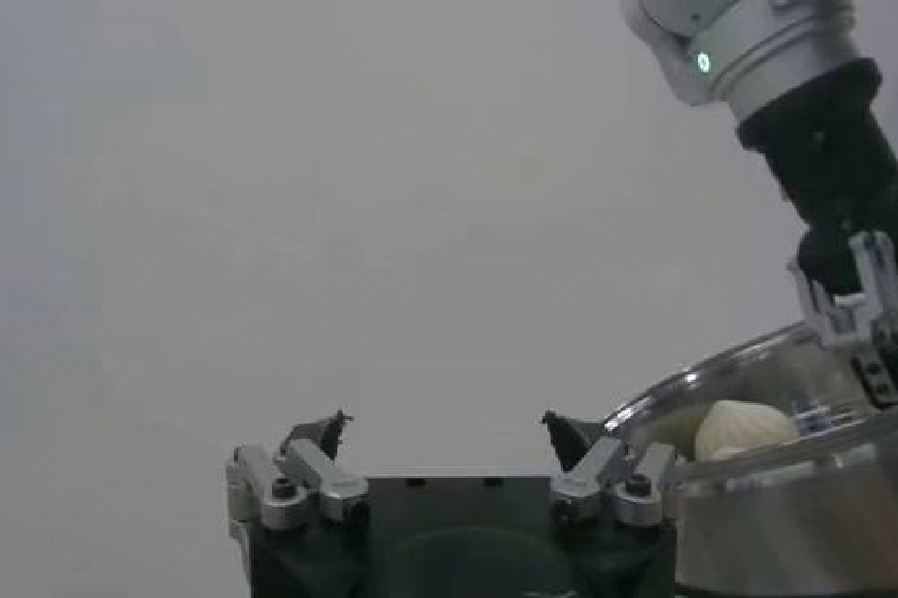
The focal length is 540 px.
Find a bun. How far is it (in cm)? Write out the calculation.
Position in the image: (744, 431)
Endpoints: (695, 437), (785, 412)
Size in the image = √((785 − 695)² + (437 − 412)²) = 93 px
Real size ≈ 6.9 cm
Depth = focal length × real size / size in the image = 540 × 6.9 / 93 = 40.1 cm
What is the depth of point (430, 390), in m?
0.668
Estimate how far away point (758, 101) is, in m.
0.263
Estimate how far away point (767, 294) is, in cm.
72.7
